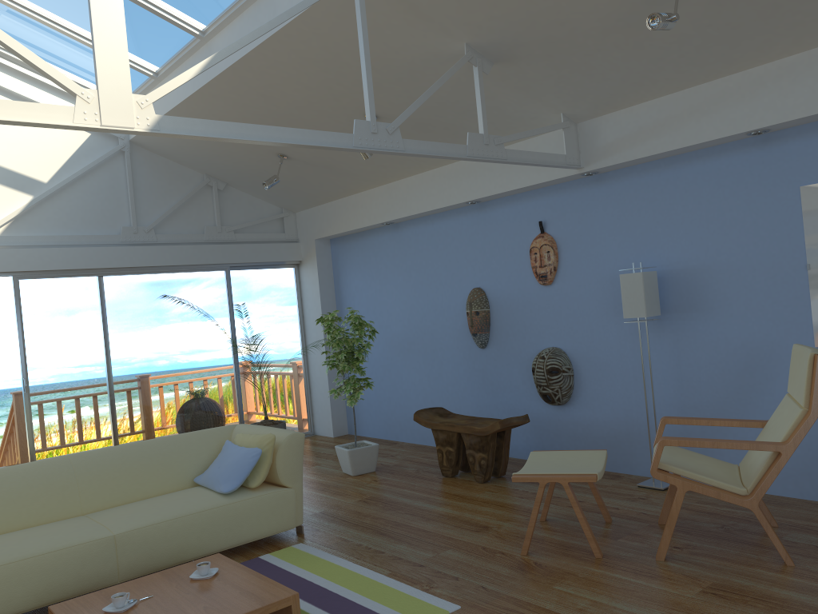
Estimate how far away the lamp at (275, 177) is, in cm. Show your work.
Opposite edges: (285, 155), (266, 190)
Physical size ≈ 37.1 cm
Apparent size = sqrt((285 - 266)^2 + (190 - 155)^2) = 40 px
Focal length ≈ 710 px
Distance = focal length * physical size / apparent size = 710 * 37.1 / 40 = 658.5 cm
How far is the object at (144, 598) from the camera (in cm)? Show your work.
Opposite edges: (137, 601), (153, 595)
Physical size ≈ 7.2 cm
Apparent size = sqrt((153 - 137)^2 + (601 - 595)^2) = 17 px
Distance = focal length * physical size / apparent size = 710 * 7.2 / 17 = 300.7 cm
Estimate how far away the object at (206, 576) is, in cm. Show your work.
Opposite edges: (189, 576), (217, 572)
Physical size ≈ 13.4 cm
Apparent size = sqrt((217 - 189)^2 + (576 - 572)^2) = 28 px
Distance = focal length * physical size / apparent size = 710 * 13.4 / 28 = 339.8 cm
